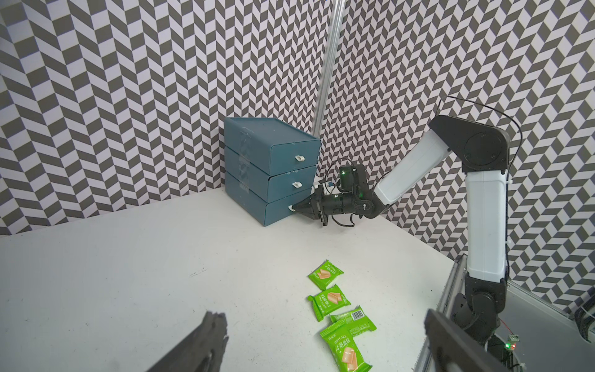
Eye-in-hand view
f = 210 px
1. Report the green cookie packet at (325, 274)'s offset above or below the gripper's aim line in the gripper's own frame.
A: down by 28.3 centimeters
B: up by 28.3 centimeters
A: down by 28.3 centimeters
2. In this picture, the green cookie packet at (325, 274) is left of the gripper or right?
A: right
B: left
A: right
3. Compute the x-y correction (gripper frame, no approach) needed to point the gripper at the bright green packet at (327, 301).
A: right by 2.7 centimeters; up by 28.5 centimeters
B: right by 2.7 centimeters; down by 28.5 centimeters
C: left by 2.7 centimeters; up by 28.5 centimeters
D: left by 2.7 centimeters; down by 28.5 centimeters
B: right by 2.7 centimeters; down by 28.5 centimeters
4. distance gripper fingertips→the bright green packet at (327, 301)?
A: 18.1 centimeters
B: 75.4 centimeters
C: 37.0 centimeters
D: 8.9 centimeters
C: 37.0 centimeters
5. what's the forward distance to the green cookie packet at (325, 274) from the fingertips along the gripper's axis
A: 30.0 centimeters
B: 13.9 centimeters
A: 30.0 centimeters
